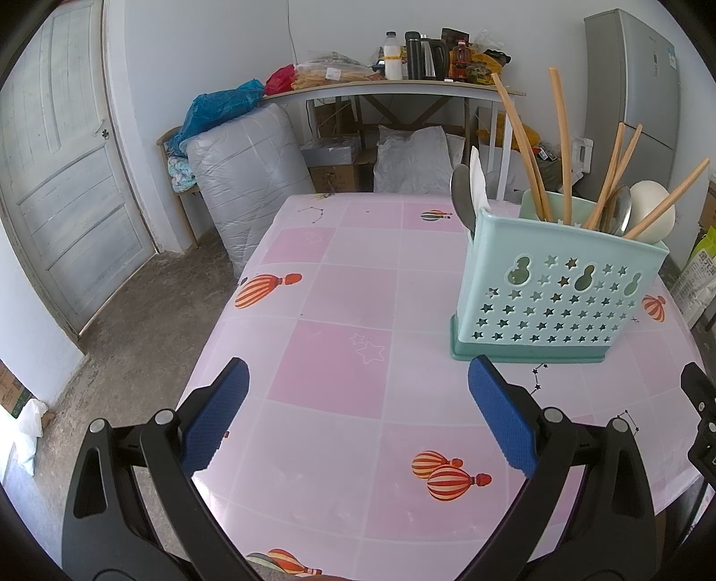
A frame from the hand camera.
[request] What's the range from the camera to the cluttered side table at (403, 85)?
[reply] About 0.801 m.
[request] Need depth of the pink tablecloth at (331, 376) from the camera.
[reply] About 0.229 m.
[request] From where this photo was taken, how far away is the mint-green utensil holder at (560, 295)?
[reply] About 0.167 m.
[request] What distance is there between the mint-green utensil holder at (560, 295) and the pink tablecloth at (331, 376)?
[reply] About 0.199 m.
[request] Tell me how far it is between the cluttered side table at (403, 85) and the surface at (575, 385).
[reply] About 1.025 m.
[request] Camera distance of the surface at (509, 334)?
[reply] About 0.204 m.
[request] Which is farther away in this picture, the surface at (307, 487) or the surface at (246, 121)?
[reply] The surface at (246, 121).
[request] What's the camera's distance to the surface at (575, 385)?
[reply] About 0.187 m.
